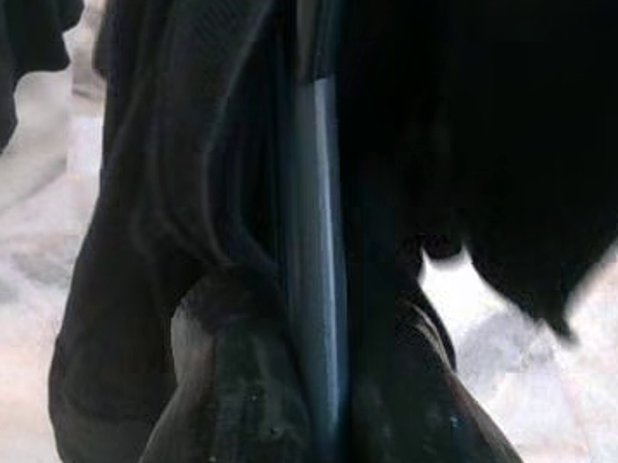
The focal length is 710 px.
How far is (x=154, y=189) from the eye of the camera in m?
0.10

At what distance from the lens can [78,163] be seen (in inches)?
37.58

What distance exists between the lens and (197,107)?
0.288 ft

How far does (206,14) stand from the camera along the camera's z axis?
83mm

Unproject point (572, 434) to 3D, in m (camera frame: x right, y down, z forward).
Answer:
(0.307, 0.239, 0.862)

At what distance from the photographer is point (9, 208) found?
0.90m

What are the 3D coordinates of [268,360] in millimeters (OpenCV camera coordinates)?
(-4, 13, 68)

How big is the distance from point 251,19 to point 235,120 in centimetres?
1.2

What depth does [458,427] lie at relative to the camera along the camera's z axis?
0.202ft

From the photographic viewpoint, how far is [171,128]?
92mm

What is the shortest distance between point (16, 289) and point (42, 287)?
32 millimetres

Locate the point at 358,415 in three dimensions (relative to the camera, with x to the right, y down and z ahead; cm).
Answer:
(0.4, 1.7, 6.5)

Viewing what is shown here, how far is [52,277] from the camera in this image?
0.86 m

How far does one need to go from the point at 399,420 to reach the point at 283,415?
10 millimetres

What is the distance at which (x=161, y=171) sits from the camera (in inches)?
3.85
